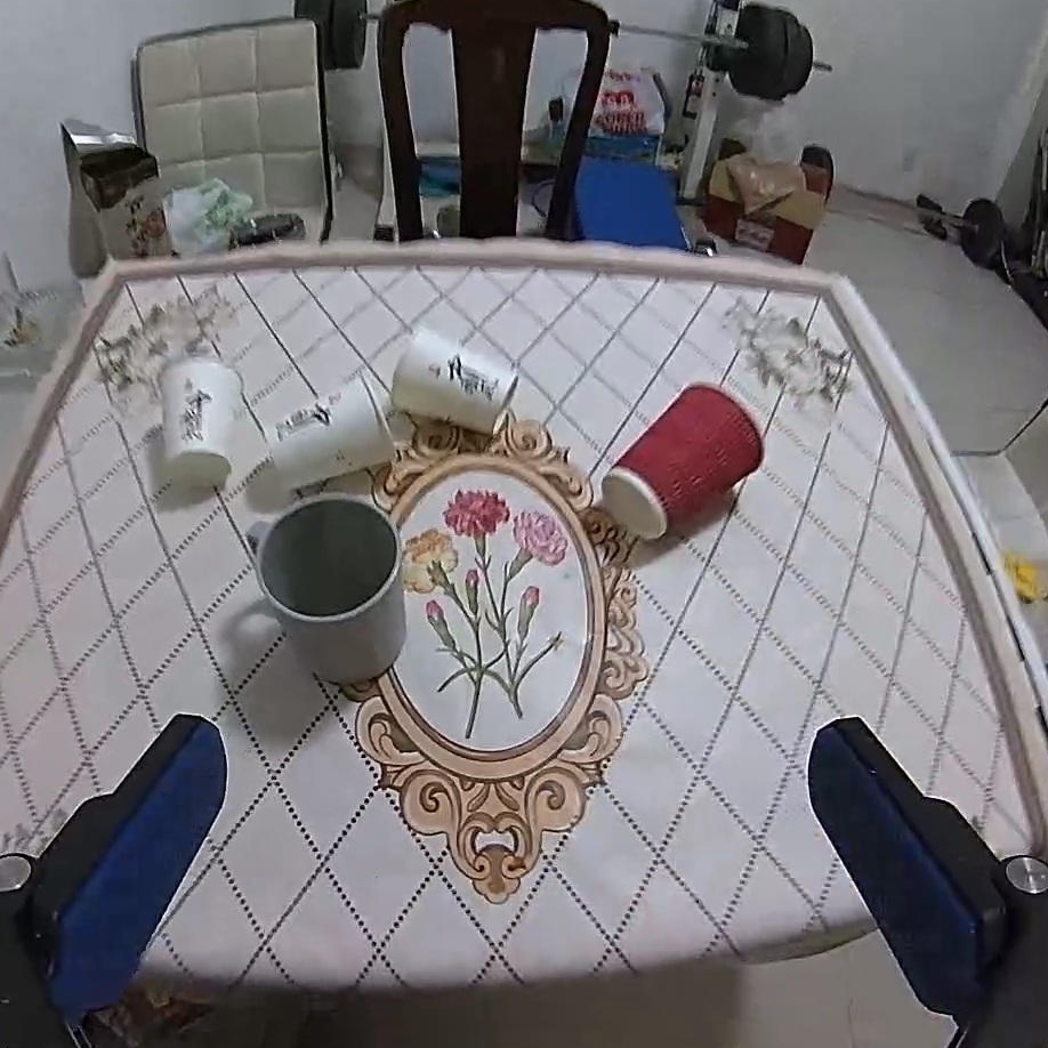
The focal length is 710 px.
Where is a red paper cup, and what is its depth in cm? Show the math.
Position in the image: (701, 449)
Endpoints: (623, 526), (743, 406)
Span in the image = sqrt((743 - 623)^2 + (526 - 406)^2) = 170 px
True span: about 13.0 cm
Depth = focal length * true span / span in the image = 710 * 13.0 / 170 = 54.3 cm
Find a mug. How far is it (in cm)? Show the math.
Position in the image: (327, 562)
Endpoints: (307, 499), (373, 677)
Span in the image = sqrt((373 - 307)^2 + (677 - 499)^2) = 190 px
True span: about 11.8 cm
Depth = focal length * true span / span in the image = 710 * 11.8 / 190 = 44.1 cm
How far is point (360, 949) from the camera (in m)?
0.349
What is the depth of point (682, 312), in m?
0.713
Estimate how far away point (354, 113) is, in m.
2.116
